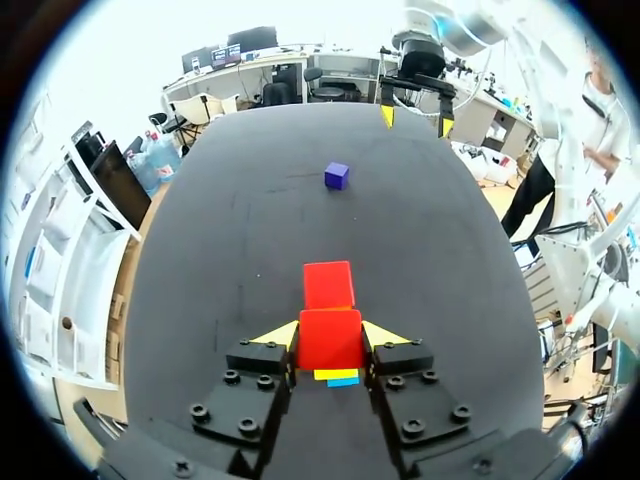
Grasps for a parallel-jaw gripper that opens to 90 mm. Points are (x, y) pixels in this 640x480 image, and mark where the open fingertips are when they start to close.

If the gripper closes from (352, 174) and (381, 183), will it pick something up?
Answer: No

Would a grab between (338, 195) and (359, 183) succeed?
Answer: No

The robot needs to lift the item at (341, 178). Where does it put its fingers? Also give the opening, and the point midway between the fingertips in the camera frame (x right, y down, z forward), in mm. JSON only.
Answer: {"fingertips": [[322, 175], [351, 185]], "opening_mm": 53, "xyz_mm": [11, -108, 342]}

